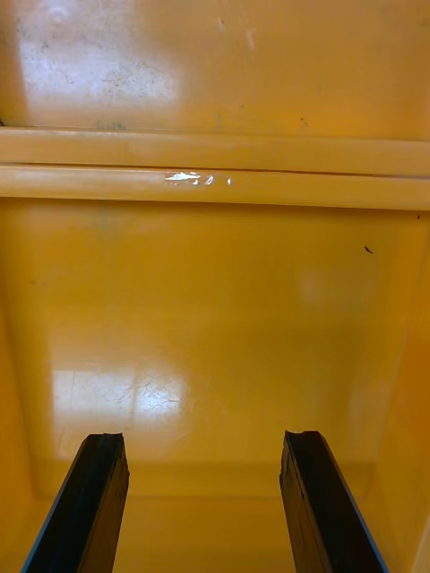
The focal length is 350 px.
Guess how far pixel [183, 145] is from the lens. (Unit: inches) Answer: I'd estimate 6.4 inches.
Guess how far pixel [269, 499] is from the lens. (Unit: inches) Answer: I'd estimate 12.6 inches.
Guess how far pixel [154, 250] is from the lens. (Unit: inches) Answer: I'd estimate 9.6 inches.
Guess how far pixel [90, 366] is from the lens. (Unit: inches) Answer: I'd estimate 10.7 inches.
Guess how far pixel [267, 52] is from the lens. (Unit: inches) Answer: I'd estimate 8.1 inches.
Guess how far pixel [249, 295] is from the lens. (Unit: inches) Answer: I'd estimate 10.0 inches.
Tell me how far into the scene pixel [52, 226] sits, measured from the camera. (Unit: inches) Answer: 9.3 inches from the camera.
